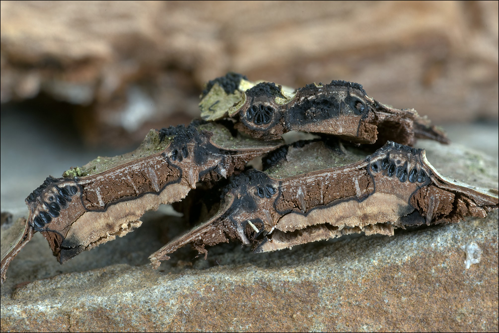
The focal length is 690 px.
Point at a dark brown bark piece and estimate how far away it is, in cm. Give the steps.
Position in the image: (311, 111)
Edges: (201, 97), (445, 134)
Size in pixels = sqrt((445 - 201)^2 + (134 - 97)^2) = 247 px
Actual size ≈ 1.4 cm
Distance from the camera = focal length * actual size / size in pixels = 690 * 1.4 / 247 = 3.9 cm
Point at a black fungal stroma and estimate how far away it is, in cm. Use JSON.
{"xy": [399, 171], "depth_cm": 4.0}
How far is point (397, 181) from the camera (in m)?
0.040
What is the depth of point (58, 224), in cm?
3.9
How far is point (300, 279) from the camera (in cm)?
4.2
